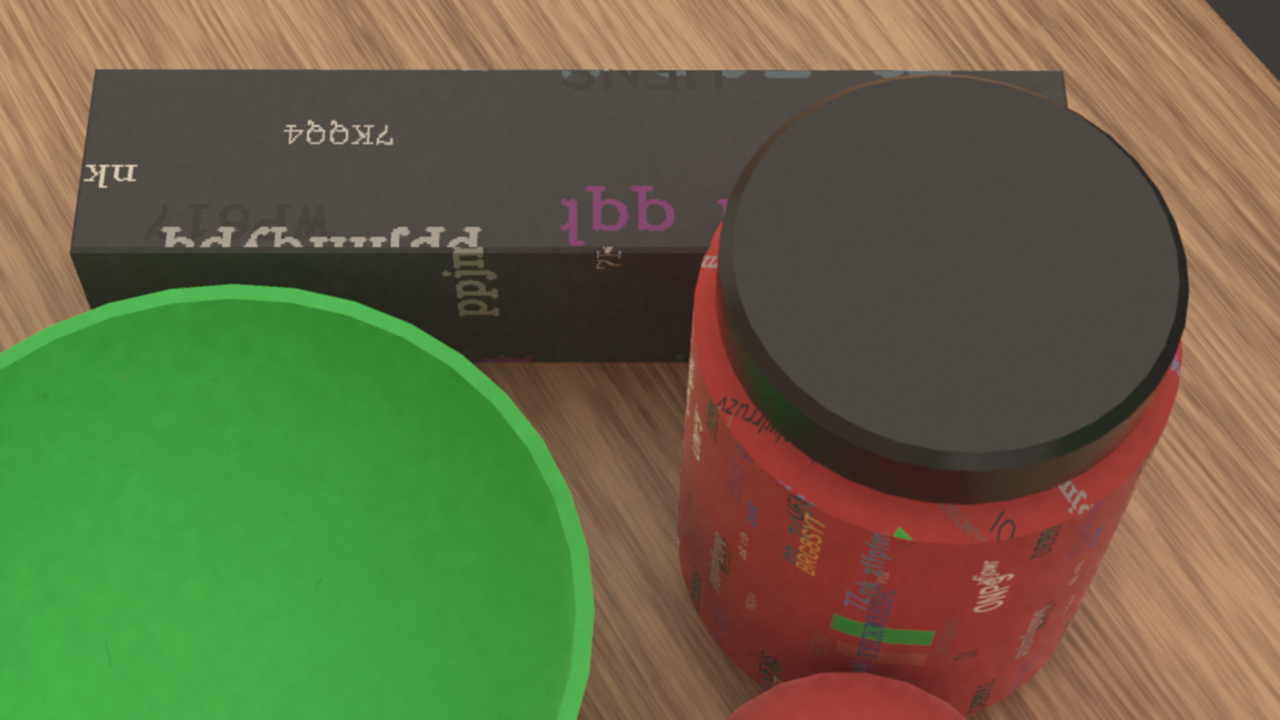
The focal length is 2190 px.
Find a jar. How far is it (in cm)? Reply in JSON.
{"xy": [923, 385], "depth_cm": 32.3}
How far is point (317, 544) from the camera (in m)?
0.416
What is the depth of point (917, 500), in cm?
32.7
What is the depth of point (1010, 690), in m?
0.401
